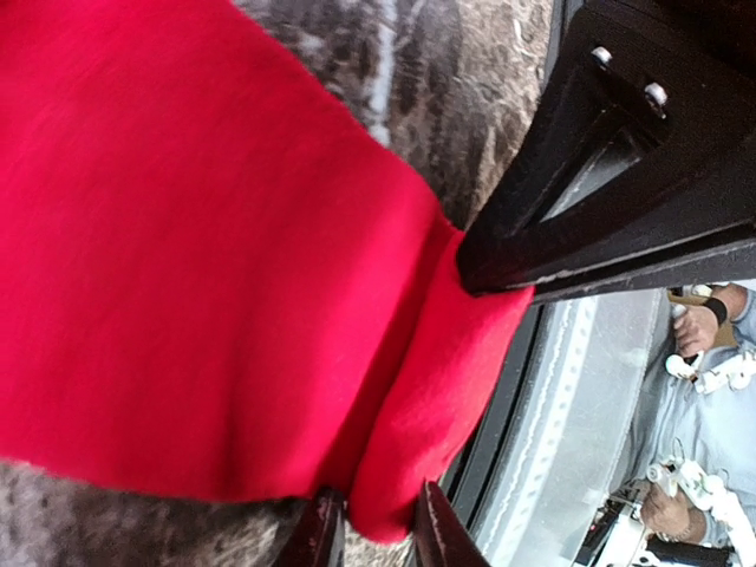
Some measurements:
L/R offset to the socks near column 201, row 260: 0.03 m left
